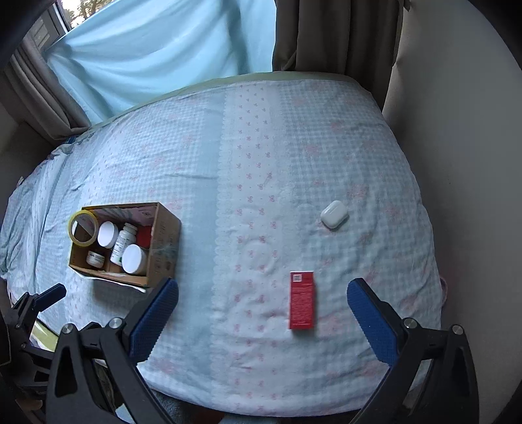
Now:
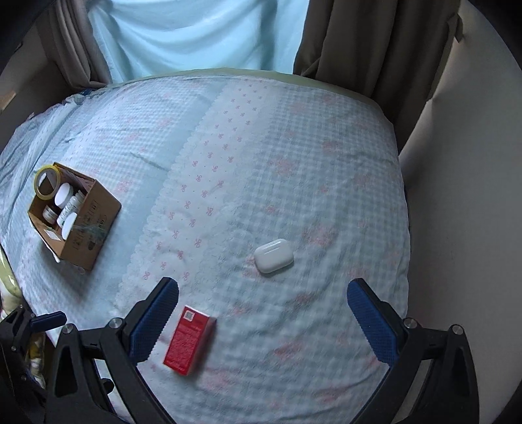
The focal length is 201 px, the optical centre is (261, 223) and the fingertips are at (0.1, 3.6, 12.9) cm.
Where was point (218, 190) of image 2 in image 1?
[270, 181]
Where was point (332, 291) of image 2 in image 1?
[381, 226]
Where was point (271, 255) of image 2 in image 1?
[334, 214]
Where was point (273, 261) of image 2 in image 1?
[336, 217]
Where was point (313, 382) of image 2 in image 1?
[394, 296]
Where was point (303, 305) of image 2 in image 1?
[367, 241]
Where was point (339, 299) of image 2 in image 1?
[387, 230]
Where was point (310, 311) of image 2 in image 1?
[373, 244]
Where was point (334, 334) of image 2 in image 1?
[394, 255]
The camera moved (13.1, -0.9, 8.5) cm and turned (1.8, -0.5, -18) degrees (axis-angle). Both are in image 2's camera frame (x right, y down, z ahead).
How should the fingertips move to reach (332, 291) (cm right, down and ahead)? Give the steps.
Match in image 1: (381, 226)
Lens distortion: too large to triangulate
Estimated depth ≈ 28.3 cm
Right of the camera ≈ 11.0 cm
Down from the camera ≈ 10.5 cm
From the fingertips = (right, down, depth) − fingertips = (11.0, 10.5, 28.3) − (0.1, 3.6, 12.9) = (10.9, 6.9, 15.4) cm
Between the fingers? no
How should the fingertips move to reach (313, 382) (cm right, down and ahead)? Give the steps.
Match in image 1: (394, 296)
Lens distortion: too large to triangulate
Estimated depth ≈ 22.3 cm
Right of the camera ≈ 7.8 cm
Down from the camera ≈ 24.0 cm
From the fingertips = (right, down, depth) − fingertips = (7.8, 24.0, 22.3) − (0.1, 3.6, 12.9) = (7.7, 20.4, 9.4) cm
Between the fingers? no
